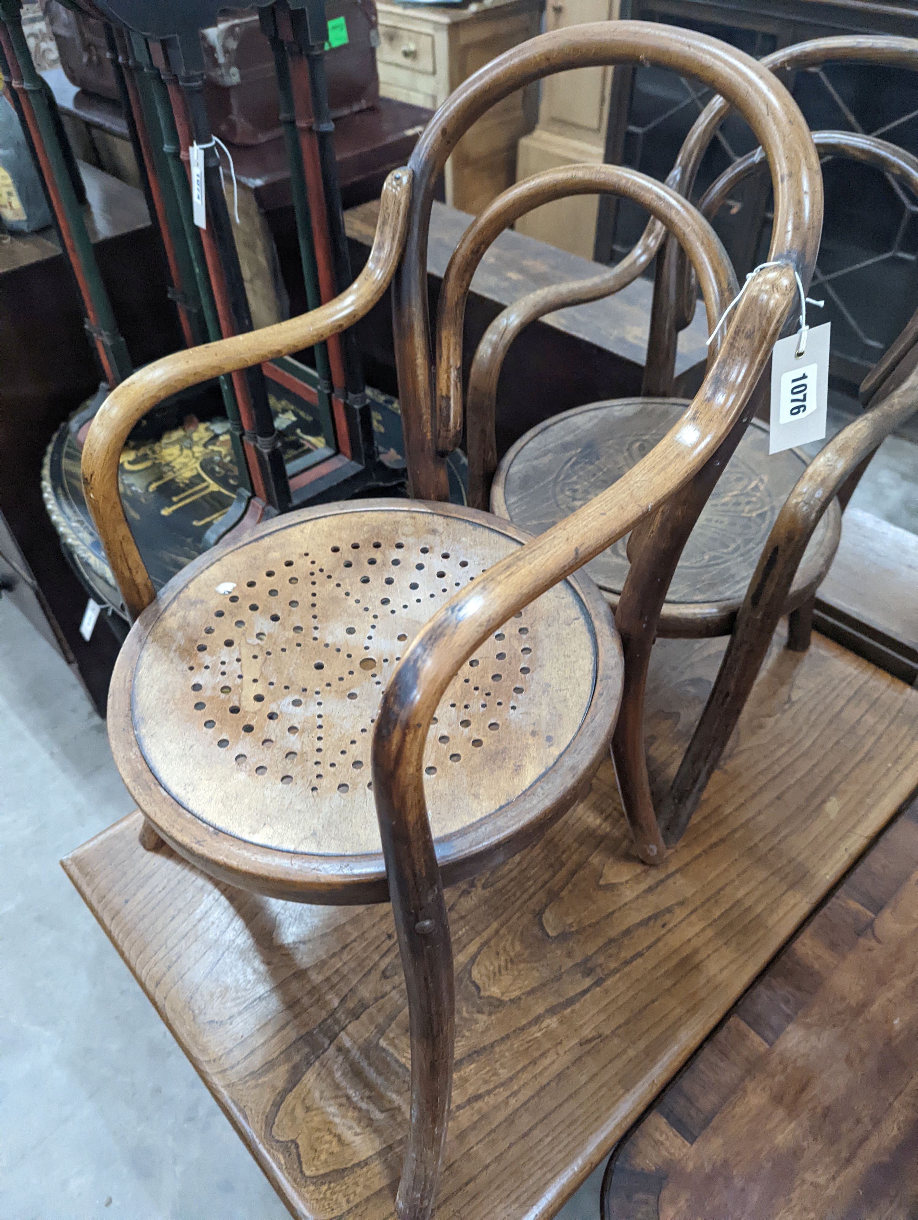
Input: Is the point at (718,848) or the round wooden chair seat at (317,683) the nearer one?
Output: the round wooden chair seat at (317,683)
Input: So how far away from us is the auction lot tag at (800,389) in this picture?
Output: 66.7cm
Input: How far back from the lens is the point at (702,611)?
Output: 79.5cm
Input: Camera-to-point at (372,1008) range?
Output: 83.4cm
